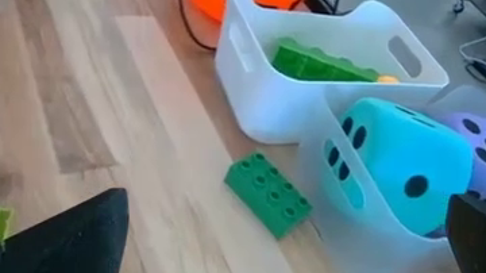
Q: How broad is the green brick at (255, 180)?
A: Around 3.5 centimeters, I'd say.
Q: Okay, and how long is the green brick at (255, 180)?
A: close to 6.3 centimeters
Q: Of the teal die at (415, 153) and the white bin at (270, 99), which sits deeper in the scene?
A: the white bin
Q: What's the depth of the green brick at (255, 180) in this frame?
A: The camera is 32.8 centimeters from the green brick at (255, 180).
